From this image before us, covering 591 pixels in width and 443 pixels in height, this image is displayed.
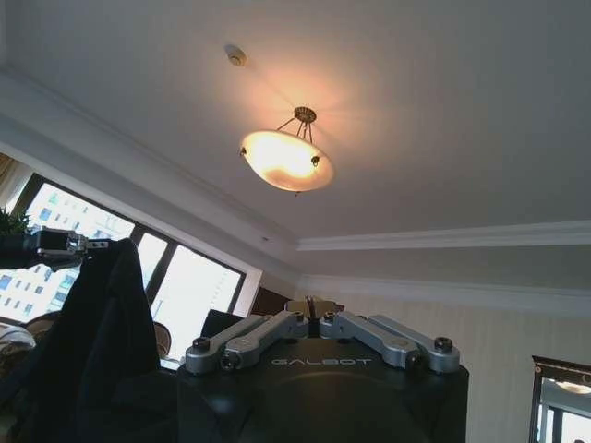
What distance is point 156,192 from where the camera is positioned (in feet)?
12.175

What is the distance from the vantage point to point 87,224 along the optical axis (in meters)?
4.430

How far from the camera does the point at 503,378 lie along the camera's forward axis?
3041 millimetres

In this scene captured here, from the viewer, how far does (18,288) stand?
3.746 metres

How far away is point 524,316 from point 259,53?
10.039 ft

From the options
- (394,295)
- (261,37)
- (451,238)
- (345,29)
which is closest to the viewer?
(345,29)

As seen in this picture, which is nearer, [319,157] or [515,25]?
[515,25]

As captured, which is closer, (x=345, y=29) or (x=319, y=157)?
(x=345, y=29)

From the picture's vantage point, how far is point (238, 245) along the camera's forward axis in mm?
4860

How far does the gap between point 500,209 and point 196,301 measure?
13.817 ft

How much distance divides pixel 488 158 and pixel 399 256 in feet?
5.336

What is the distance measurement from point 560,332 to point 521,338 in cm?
29.3

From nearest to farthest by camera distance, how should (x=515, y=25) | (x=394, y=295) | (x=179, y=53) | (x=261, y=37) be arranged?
(x=515, y=25) < (x=261, y=37) < (x=179, y=53) < (x=394, y=295)

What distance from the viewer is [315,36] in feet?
5.412

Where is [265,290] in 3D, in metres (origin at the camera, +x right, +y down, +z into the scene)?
(-0.369, 0.947, 5.146)

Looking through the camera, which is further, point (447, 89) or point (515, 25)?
point (447, 89)

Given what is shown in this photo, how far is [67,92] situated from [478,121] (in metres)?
3.006

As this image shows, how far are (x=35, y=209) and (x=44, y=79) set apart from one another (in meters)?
1.902

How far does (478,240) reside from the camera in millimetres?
2728

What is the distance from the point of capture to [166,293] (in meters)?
5.043

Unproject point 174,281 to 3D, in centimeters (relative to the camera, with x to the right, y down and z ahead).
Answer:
(-165.9, 81.8, 514.7)

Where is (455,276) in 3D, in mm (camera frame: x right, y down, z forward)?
(1600, 514, 3510)

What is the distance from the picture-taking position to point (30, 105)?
309.5cm
